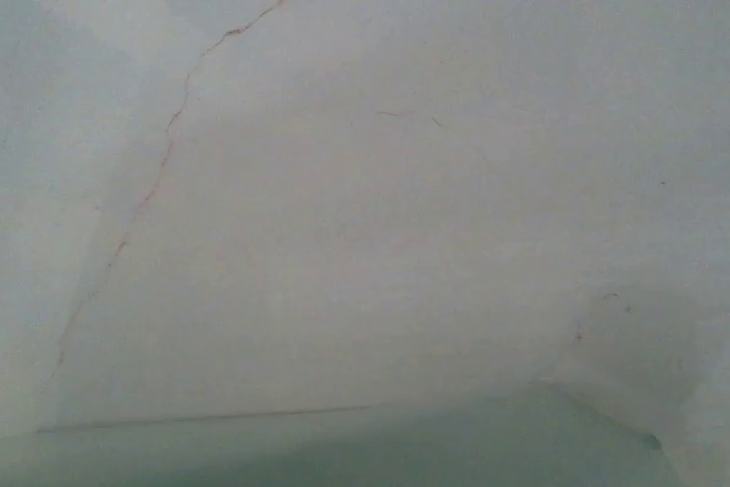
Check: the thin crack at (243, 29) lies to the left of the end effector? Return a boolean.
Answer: true
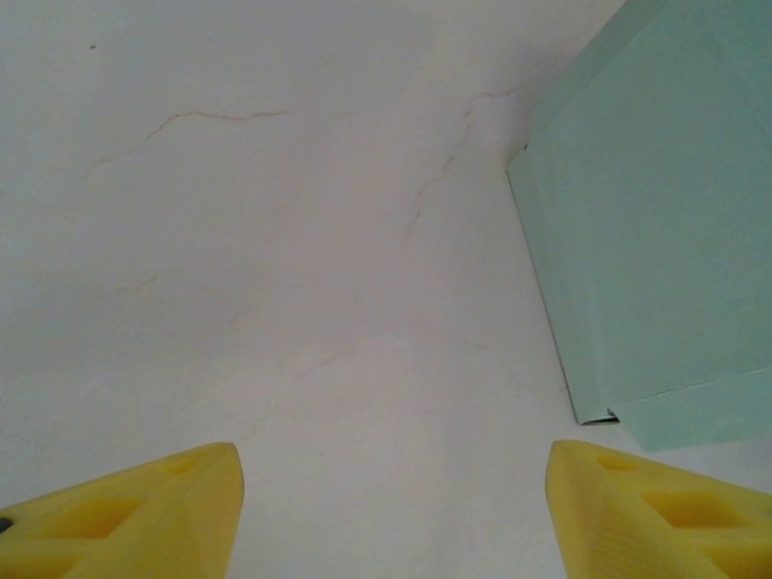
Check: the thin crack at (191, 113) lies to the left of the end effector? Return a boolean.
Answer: true
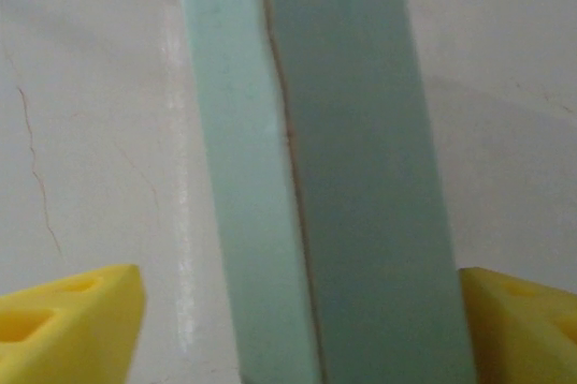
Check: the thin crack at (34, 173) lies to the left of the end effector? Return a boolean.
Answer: true
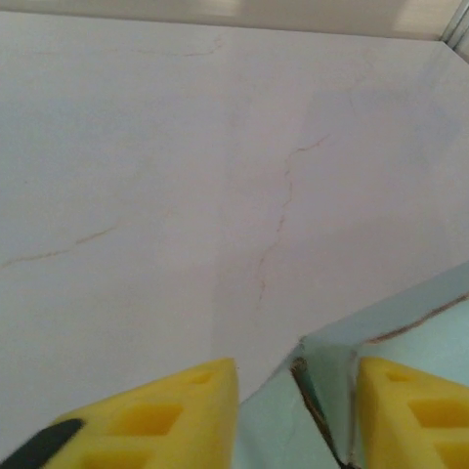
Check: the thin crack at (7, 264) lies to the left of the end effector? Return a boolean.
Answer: true
